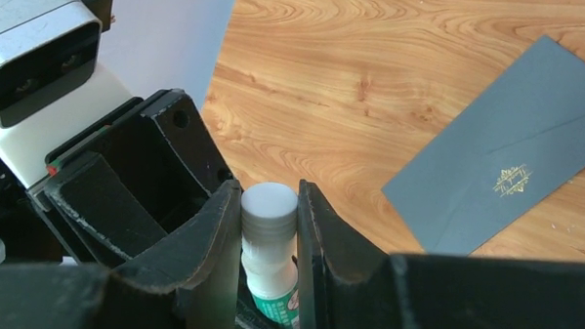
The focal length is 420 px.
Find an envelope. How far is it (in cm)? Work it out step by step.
Pixel: (552, 115)
Opposite edges: (477, 99), (549, 194)
Apparent size = sqrt((549 - 477)^2 + (194 - 99)^2) = 119 px
True size: about 10.8 cm
Distance from the camera = focal length * true size / apparent size = 420 * 10.8 / 119 = 38.1 cm
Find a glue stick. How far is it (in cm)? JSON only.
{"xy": [270, 198], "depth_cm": 14.0}
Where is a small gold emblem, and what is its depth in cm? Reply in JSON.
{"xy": [514, 178], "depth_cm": 38.0}
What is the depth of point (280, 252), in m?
0.142
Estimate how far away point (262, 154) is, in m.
0.629
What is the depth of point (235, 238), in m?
0.130
